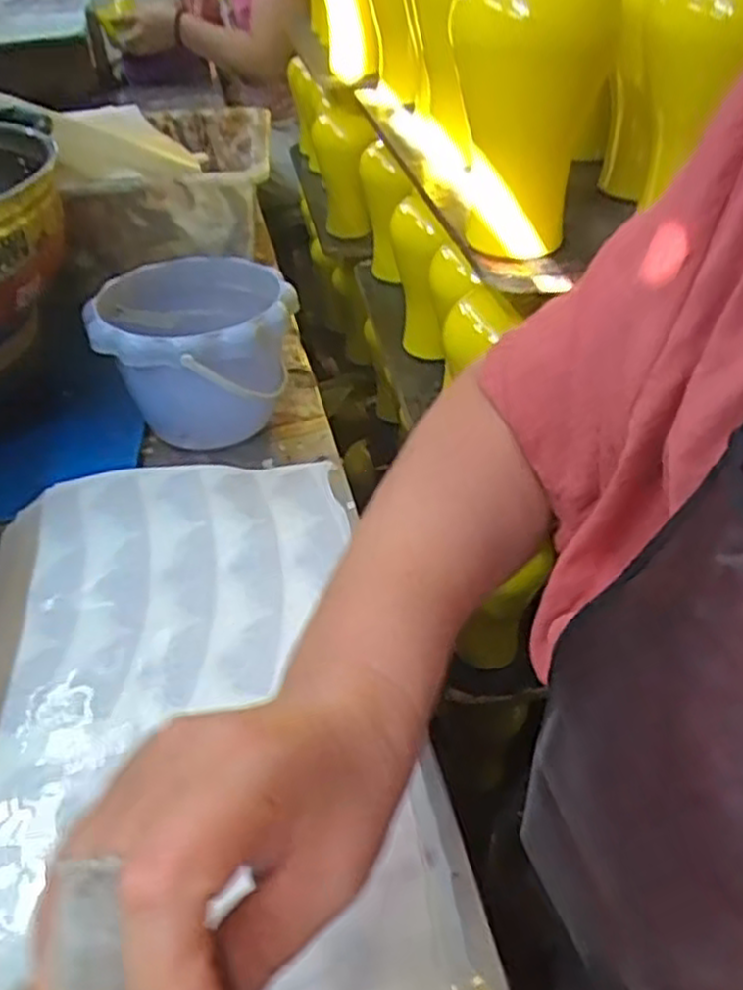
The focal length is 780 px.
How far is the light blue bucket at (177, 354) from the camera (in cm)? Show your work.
Opposite edges: (82, 311), (296, 311)
Physical size ~ 17.7 cm
Size in the image = 296 - 82 = 214 px
Distance from the camera = focal length * physical size / size in the image = 780 * 17.7 / 214 = 64.5 cm
